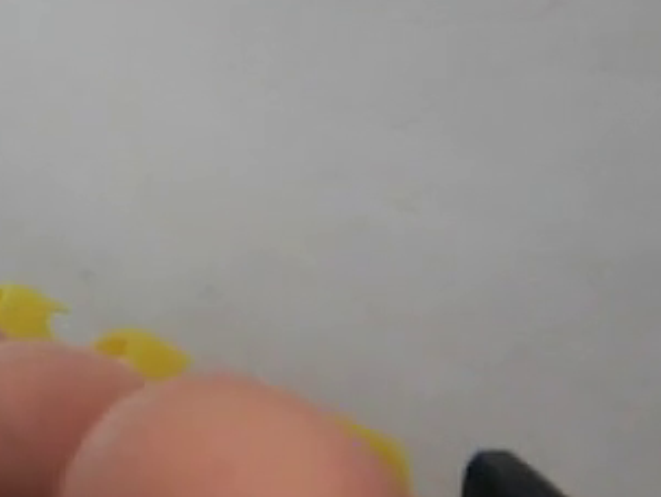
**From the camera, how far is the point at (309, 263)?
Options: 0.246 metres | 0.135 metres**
0.246 metres

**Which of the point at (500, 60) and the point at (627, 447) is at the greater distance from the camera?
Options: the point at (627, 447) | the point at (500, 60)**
the point at (500, 60)

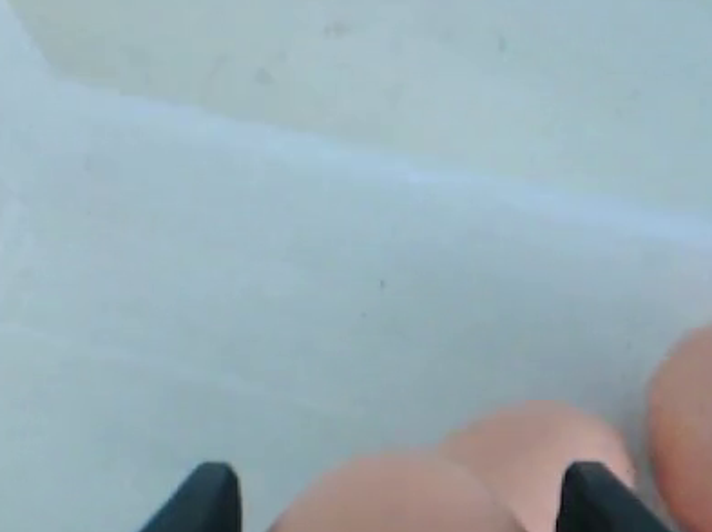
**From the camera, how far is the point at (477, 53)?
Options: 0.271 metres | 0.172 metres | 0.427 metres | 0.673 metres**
0.271 metres

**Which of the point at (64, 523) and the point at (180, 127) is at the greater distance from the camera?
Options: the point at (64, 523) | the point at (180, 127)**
the point at (180, 127)

